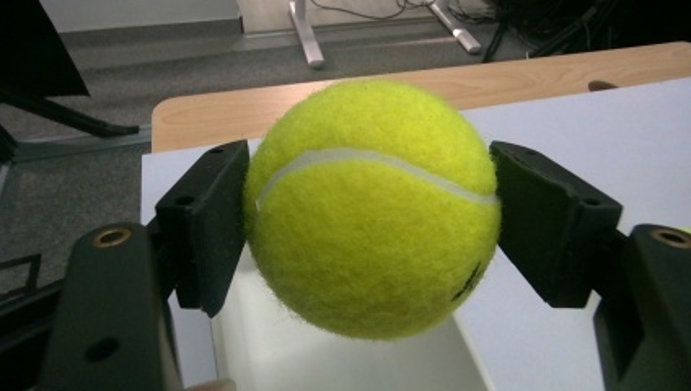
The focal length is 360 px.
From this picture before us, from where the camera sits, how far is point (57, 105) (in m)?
1.078

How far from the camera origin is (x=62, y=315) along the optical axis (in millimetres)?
54

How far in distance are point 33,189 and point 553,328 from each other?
1.382 metres

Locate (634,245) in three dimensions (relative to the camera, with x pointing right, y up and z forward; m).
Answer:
(0.057, -0.010, 0.069)

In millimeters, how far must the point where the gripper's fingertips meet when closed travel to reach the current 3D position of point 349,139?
28

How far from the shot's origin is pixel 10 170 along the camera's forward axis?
1.106 metres

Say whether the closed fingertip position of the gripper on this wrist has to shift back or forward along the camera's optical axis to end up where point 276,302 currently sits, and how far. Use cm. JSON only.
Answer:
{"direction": "forward", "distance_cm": 12.8}

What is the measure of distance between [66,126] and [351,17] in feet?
4.511

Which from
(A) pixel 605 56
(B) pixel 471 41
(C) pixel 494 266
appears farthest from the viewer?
(B) pixel 471 41

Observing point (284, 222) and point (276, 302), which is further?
point (276, 302)

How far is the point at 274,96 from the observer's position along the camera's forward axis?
1.300 feet

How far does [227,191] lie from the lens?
89 millimetres

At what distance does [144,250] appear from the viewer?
0.224 ft

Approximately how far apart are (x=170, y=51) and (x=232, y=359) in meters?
1.660

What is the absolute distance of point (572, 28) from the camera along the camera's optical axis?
137.4 cm

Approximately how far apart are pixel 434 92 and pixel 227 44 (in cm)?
145.3

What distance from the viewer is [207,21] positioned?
5.312ft

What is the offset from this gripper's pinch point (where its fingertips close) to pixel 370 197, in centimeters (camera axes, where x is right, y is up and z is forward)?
(0.1, -0.5, -3.0)

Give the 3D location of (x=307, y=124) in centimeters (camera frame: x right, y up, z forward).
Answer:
(-0.9, 1.7, 8.7)

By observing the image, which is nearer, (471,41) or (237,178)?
(237,178)

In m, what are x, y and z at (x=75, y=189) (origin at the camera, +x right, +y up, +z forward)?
(-0.836, 0.018, 1.087)

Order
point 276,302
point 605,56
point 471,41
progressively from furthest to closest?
point 471,41 → point 605,56 → point 276,302

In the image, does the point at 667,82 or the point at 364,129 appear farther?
the point at 667,82

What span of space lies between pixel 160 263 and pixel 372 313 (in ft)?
0.161

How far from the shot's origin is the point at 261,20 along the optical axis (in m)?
1.756

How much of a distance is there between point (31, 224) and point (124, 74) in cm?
70.0

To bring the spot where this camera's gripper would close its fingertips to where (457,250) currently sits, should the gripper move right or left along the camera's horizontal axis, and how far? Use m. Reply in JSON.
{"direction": "right", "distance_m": 0.021}
